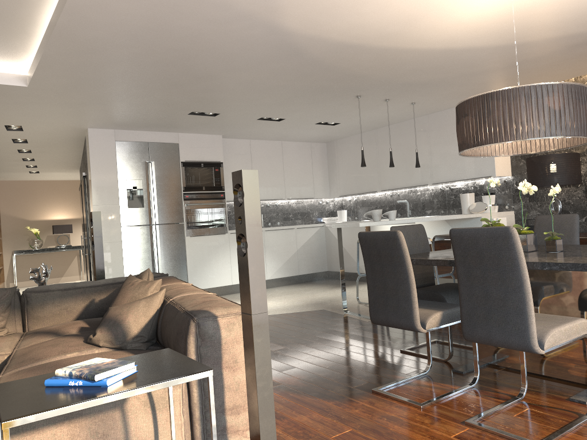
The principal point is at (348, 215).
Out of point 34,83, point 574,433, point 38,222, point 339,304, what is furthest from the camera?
point 38,222

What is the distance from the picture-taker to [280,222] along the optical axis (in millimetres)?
9135

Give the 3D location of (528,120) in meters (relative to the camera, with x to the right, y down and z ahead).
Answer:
(0.99, -0.52, 2.79)

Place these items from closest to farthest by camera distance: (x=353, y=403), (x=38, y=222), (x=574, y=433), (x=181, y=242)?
(x=574, y=433)
(x=353, y=403)
(x=181, y=242)
(x=38, y=222)

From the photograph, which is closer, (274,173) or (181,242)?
(181,242)

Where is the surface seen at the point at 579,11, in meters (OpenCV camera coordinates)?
(1.76, -1.55, 3.85)

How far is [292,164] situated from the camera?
8954 mm

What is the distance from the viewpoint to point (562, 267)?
245cm

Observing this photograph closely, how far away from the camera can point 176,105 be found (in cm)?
583

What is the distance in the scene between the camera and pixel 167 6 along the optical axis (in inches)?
128

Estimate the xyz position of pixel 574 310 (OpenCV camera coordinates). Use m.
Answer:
(1.29, 0.55, 2.89)

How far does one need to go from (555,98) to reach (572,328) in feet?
4.11

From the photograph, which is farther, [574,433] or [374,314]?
[374,314]

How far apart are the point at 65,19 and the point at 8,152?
19.6 ft

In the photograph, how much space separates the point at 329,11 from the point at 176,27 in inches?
43.6

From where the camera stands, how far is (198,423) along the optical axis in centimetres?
226

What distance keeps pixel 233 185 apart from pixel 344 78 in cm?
341

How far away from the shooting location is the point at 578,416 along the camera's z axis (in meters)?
2.47

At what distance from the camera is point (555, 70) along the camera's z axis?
546 cm

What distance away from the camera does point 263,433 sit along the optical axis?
2.01m

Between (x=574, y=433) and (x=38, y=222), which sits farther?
(x=38, y=222)

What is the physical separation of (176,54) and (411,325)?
2971mm

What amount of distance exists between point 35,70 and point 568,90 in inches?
166
